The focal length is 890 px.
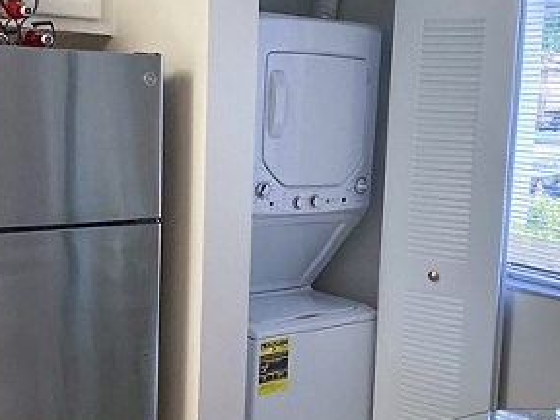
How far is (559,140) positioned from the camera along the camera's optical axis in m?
2.97

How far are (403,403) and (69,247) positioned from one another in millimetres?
1430

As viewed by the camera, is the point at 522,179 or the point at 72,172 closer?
the point at 72,172

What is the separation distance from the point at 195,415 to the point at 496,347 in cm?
105

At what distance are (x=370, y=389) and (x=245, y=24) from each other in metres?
1.44

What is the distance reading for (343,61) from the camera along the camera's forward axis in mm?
3160

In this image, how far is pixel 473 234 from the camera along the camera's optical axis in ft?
9.90

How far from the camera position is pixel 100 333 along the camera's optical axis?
250 cm

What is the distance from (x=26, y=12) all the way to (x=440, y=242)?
1545 mm

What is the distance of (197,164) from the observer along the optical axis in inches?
103

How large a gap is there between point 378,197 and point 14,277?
157cm

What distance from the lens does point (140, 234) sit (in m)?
2.54

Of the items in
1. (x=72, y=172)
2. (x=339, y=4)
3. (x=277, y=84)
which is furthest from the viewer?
(x=339, y=4)

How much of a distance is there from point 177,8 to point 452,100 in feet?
3.24

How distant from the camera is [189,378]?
271 centimetres

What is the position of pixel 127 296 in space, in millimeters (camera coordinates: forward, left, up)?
(2544, 436, -248)

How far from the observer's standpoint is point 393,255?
10.6 feet

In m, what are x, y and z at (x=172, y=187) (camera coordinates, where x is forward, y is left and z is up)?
(2.72, 0.33, 0.07)

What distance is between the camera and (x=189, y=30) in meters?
2.61

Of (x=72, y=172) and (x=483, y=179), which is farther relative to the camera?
(x=483, y=179)

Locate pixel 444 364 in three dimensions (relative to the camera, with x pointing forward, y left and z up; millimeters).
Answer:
(3113, -574, -541)

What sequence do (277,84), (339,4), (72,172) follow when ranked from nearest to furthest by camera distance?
(72,172) → (277,84) → (339,4)
